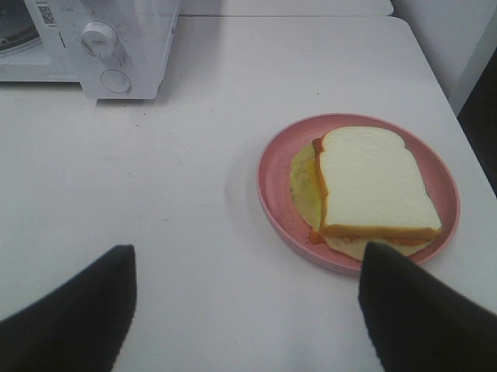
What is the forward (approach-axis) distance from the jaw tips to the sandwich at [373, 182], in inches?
9.4 in.
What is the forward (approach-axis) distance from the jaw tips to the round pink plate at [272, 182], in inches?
11.5 in.
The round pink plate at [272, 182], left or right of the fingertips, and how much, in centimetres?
Right: 3.3 cm.
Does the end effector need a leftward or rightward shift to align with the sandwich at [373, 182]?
Right.
